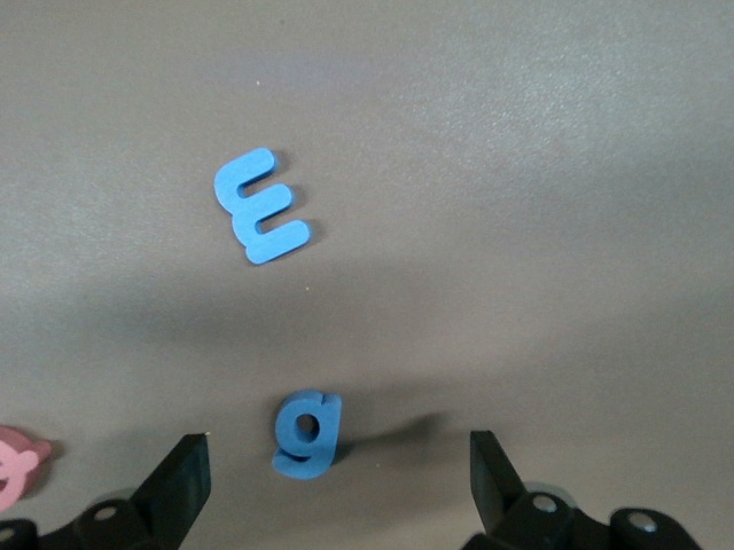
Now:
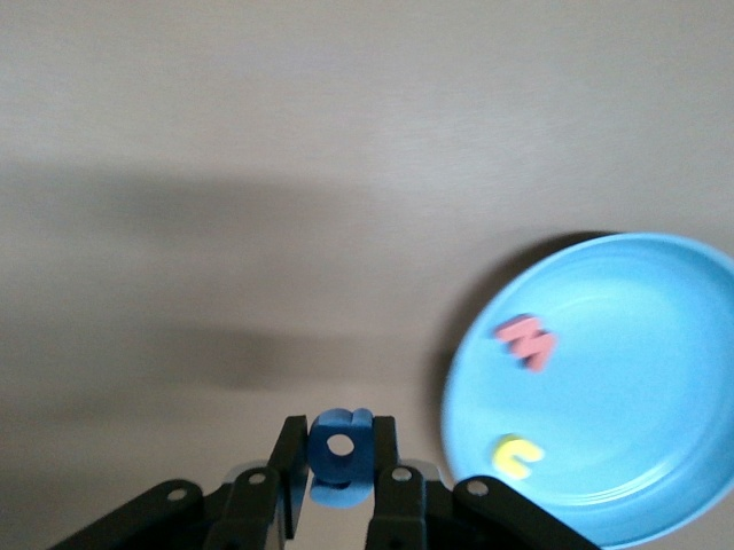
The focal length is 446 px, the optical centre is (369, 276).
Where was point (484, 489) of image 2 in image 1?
on the gripper
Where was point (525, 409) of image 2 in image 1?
out of view
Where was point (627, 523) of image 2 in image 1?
out of view
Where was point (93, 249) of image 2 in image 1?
out of view
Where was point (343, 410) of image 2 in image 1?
moved
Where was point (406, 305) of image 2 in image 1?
out of view
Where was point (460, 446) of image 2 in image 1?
out of view
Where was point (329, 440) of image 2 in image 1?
moved
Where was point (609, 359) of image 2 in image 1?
out of view
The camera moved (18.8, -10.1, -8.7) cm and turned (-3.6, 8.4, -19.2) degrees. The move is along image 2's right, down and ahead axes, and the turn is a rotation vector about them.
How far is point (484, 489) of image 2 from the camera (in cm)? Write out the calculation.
In image 1: it moves with the camera, so can't triangulate
Depth by eye ≈ 10.7 cm
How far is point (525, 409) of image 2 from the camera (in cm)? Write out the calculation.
In image 1: out of view, so can't triangulate
Depth by eye ≈ 26.9 cm
